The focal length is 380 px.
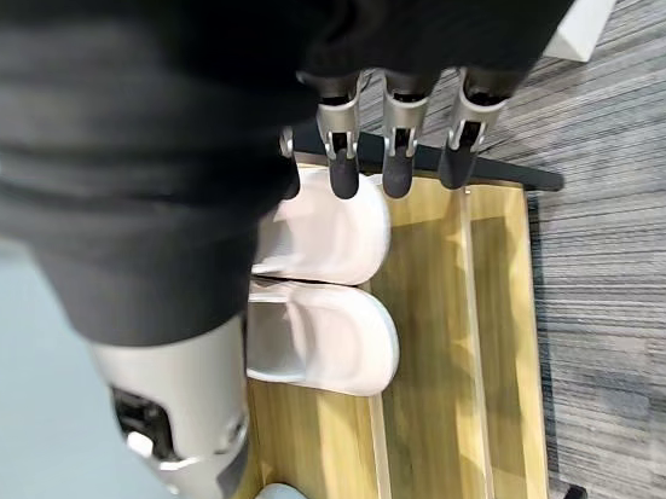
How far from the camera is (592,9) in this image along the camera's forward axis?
515 millimetres

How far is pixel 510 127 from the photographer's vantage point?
2.164 ft

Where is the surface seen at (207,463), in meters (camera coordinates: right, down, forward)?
(-0.023, 0.039, 0.066)

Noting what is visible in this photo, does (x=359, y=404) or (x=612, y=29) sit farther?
(x=612, y=29)

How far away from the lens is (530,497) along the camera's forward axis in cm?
56.7

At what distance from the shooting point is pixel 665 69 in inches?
20.23

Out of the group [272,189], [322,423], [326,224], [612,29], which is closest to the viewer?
[272,189]

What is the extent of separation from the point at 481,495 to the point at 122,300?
519 mm

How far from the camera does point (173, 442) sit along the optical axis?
61mm

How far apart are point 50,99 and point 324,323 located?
0.951 ft

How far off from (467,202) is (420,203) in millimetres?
53

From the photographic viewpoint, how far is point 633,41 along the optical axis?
535 millimetres

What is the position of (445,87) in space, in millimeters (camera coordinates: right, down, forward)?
(212, -305, 739)

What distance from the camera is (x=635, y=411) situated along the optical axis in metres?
0.55

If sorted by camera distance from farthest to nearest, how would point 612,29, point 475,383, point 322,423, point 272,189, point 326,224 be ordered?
point 612,29 → point 475,383 → point 322,423 → point 326,224 → point 272,189

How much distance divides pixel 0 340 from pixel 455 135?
414mm

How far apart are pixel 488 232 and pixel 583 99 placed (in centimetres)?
23.8

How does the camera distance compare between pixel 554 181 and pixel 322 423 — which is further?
pixel 554 181

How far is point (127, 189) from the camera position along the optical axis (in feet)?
0.15

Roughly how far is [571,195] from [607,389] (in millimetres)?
303

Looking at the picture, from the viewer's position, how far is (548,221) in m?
0.63

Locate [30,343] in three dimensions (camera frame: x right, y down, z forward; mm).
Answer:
(-285, 89, 348)
